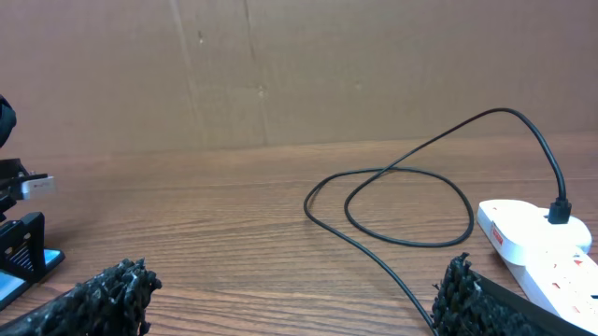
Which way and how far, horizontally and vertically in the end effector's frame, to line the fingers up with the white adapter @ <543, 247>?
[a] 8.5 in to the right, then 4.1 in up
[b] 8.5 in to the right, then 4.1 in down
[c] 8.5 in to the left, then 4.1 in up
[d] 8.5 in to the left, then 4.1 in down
[b] 8.5 in to the right, then 4.1 in down

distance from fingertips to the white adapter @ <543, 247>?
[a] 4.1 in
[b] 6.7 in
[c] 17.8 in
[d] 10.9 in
[d] 10.9 in

